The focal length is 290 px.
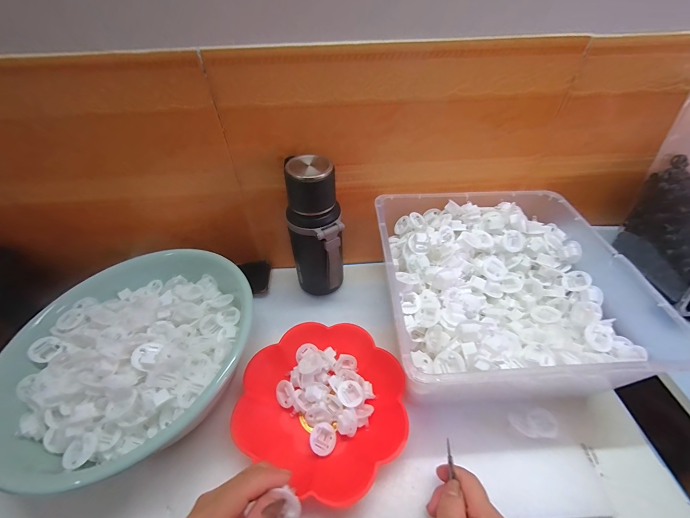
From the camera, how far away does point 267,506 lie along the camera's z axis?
22.7cm

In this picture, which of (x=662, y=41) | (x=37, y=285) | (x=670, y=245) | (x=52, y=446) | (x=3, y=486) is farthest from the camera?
(x=37, y=285)

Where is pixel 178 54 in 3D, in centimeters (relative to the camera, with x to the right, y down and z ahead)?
(-18.7, -22.9, 33.1)

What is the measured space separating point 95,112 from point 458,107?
0.45m

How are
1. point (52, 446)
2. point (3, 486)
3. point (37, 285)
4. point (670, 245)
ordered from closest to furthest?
point (3, 486) < point (52, 446) < point (670, 245) < point (37, 285)

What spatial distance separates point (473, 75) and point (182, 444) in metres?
0.57

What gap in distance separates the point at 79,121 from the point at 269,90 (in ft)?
0.73

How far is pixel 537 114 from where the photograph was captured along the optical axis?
0.40m

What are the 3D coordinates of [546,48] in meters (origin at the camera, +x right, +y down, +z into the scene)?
(0.239, -0.250, 0.351)

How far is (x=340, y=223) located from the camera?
1.348 ft

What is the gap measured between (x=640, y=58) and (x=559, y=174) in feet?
0.51

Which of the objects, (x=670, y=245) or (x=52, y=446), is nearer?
(x=52, y=446)

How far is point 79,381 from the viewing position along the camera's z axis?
32.4cm

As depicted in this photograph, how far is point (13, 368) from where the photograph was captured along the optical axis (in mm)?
355

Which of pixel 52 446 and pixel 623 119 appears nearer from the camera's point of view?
pixel 52 446

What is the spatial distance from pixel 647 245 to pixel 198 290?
2.244ft

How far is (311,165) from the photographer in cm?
38.0

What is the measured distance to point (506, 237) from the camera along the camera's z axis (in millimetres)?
439

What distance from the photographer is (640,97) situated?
0.39 metres

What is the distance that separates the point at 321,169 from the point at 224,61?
163mm

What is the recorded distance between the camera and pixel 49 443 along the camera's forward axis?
1.037 feet

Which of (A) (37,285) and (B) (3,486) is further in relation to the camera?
(A) (37,285)

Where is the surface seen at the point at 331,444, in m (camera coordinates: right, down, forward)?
(-0.015, 0.218, 0.347)
